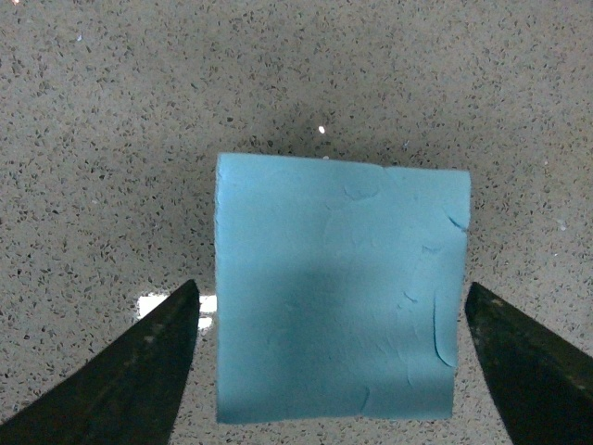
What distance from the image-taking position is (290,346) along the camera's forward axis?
8.2 centimetres

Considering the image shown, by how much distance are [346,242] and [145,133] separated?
14.1 centimetres

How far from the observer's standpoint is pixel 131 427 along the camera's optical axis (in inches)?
2.60

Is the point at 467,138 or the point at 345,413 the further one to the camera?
the point at 467,138

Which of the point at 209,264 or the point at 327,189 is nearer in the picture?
the point at 327,189

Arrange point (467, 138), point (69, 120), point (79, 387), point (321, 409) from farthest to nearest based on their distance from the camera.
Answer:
1. point (467, 138)
2. point (69, 120)
3. point (321, 409)
4. point (79, 387)

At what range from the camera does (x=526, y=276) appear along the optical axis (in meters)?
0.21

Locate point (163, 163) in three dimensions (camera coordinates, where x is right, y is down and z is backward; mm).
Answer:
(-66, -32, -185)

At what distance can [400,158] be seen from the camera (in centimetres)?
20.2

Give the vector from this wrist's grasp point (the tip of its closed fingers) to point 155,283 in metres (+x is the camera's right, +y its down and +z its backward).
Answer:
(-0.081, 0.009, -0.084)

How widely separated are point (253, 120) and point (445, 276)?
0.448ft

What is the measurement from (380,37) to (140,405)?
20.4 cm

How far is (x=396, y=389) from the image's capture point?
86 mm

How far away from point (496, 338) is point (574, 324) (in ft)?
0.59

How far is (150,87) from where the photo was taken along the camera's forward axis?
0.602 feet

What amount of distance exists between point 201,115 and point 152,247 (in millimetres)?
71

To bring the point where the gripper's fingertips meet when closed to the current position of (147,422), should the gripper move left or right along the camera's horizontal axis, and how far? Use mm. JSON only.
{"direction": "left", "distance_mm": 40}

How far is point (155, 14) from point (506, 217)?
219 mm

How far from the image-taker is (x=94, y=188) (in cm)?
18.0

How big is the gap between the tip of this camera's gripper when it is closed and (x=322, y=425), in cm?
13.2

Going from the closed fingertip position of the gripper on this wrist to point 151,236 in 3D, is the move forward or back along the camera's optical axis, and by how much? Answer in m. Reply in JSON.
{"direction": "forward", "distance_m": 0.083}

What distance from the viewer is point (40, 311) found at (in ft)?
0.58

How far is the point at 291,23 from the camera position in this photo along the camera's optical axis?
0.633 feet

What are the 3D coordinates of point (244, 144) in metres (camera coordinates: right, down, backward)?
(-0.027, -0.043, -0.191)

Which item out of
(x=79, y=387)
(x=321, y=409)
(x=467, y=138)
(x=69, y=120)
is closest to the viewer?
(x=79, y=387)

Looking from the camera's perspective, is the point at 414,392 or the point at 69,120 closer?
the point at 414,392

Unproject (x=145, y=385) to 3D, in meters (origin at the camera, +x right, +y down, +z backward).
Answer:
(-0.029, 0.030, -0.070)
